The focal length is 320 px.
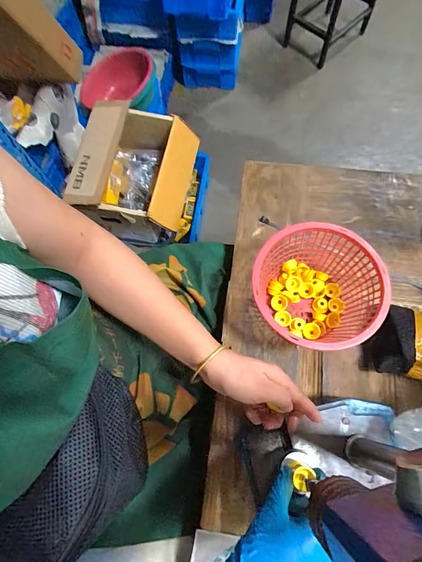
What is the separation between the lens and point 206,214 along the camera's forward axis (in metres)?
1.284

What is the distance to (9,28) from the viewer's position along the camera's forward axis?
0.646 metres

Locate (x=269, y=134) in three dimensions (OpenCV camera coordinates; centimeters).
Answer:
(23.3, -58.3, 129.3)

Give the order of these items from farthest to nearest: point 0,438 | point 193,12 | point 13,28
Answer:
point 193,12, point 13,28, point 0,438

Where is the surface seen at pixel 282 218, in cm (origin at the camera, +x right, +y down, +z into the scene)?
(12.3, -10.8, 56.2)

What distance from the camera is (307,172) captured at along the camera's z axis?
0.598 m

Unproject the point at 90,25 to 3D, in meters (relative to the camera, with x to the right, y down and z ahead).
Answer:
(-0.445, -0.946, 1.201)

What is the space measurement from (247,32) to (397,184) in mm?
1251

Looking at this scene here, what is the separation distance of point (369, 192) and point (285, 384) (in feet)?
1.316

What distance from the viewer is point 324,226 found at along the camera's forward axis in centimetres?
44.7

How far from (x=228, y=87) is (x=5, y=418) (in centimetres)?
146.2

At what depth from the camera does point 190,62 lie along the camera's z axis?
50.20 inches

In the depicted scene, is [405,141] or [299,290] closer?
[299,290]

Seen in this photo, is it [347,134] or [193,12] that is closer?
[193,12]

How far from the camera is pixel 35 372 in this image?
0.823ft

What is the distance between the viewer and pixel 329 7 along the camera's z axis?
1374mm

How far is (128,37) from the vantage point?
1215 mm

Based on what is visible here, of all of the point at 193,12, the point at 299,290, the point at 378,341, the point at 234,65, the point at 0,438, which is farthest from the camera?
the point at 234,65

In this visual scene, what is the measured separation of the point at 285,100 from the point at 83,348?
4.546 ft

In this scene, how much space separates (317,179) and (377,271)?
0.780 ft

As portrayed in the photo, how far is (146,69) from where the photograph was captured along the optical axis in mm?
1053

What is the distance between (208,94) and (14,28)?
884mm

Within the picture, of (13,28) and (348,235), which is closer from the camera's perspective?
(348,235)
